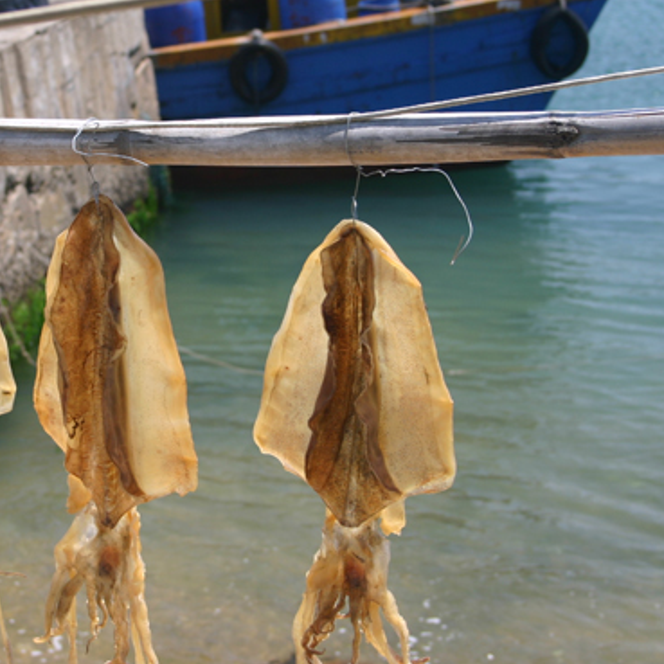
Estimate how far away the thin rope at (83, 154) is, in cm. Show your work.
Edges: (87, 118), (91, 199)
Real size ≈ 12.3 cm
Size in the image = √((91 - 87)² + (199 - 118)²) = 81 px
Focal length ≈ 1140 px
Depth = focal length · real size / size in the image = 1140 · 12.3 / 81 = 173.1 cm
